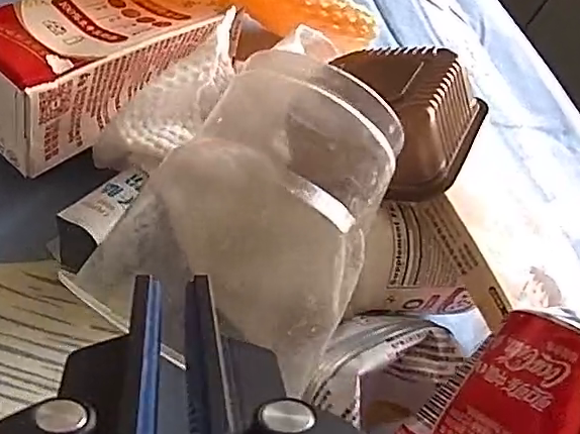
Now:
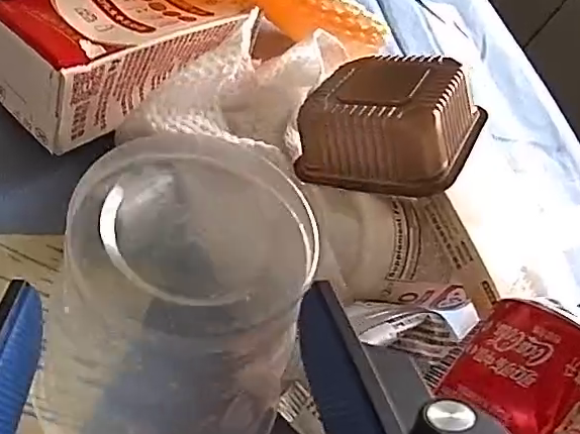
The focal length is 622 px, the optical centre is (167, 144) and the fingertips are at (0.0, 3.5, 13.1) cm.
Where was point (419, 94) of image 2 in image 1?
[412, 90]
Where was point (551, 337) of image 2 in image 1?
[566, 354]
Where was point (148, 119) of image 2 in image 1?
[122, 134]
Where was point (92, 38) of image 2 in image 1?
[60, 52]
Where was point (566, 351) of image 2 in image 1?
out of view
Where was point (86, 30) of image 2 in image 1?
[54, 44]
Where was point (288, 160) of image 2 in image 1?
[276, 168]
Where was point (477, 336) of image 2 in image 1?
[487, 353]
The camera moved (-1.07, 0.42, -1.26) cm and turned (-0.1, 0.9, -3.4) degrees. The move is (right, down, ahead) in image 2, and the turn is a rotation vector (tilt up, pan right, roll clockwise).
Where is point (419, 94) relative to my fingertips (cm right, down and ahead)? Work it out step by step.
In image 1: (412, 90)
Lens distortion: too large to triangulate
Depth by eye ≈ 20.7 cm
Right of the camera ≈ 8.9 cm
Down from the camera ≈ -1.8 cm
Offset = (right, down, depth) - fingertips = (8.9, -1.8, 20.7) - (0.0, 3.5, 13.1) = (8.9, -5.3, 7.6) cm
Between the fingers? no
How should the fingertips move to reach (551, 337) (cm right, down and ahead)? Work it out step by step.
In image 1: (566, 354)
Lens distortion: too large to triangulate
Depth by eye ≈ 12.8 cm
Right of the camera ≈ 9.5 cm
Down from the camera ≈ 4.8 cm
Offset = (right, down, depth) - fingertips = (9.5, 4.8, 12.8) - (0.0, 3.5, 13.1) = (9.5, 1.3, -0.3) cm
Between the fingers? no
